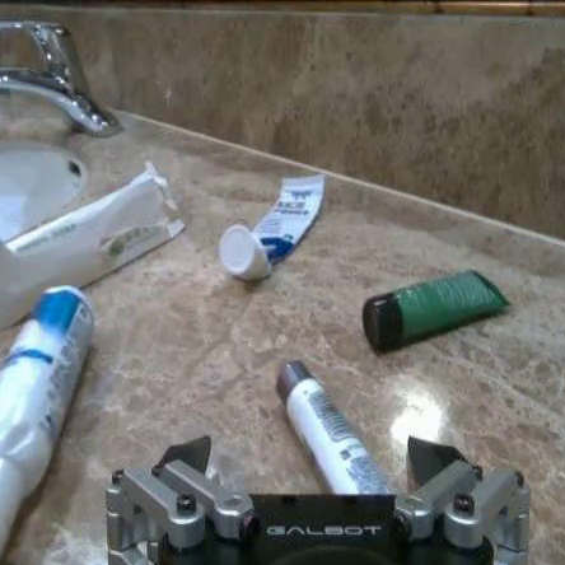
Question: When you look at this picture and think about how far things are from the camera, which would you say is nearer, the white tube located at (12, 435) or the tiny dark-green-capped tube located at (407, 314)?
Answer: The white tube

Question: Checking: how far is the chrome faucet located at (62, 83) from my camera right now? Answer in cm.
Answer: 61.4 cm

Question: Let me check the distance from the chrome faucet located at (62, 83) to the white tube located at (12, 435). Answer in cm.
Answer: 55.6 cm

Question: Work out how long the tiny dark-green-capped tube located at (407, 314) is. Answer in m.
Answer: 0.095 m

